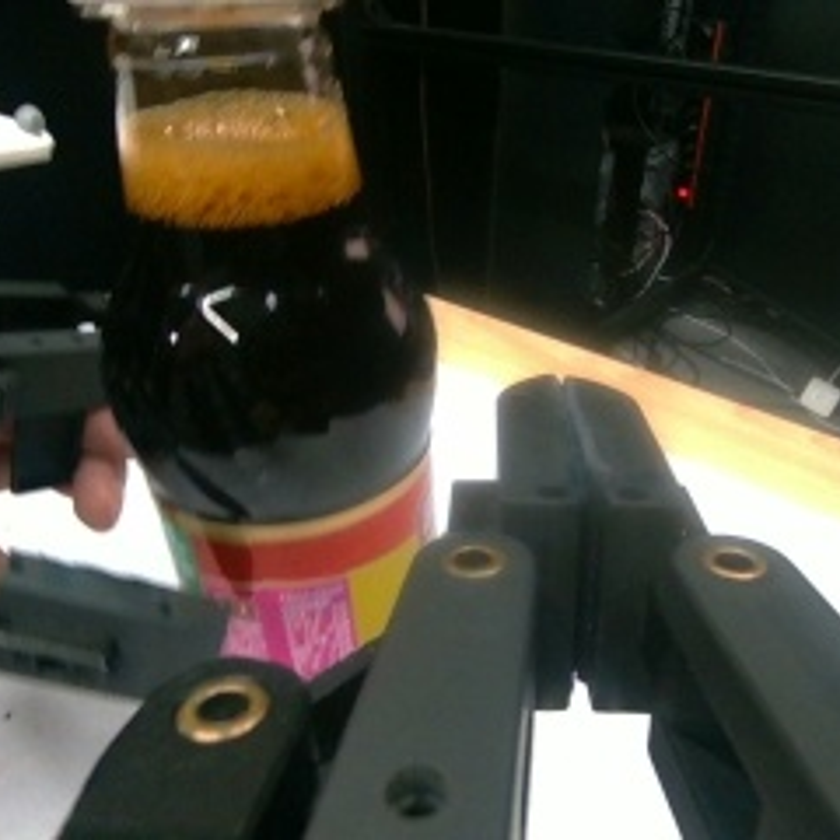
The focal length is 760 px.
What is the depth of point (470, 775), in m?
0.048
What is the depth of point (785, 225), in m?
1.725
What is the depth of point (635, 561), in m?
0.078
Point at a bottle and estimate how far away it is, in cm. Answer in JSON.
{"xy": [267, 323], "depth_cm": 12.3}
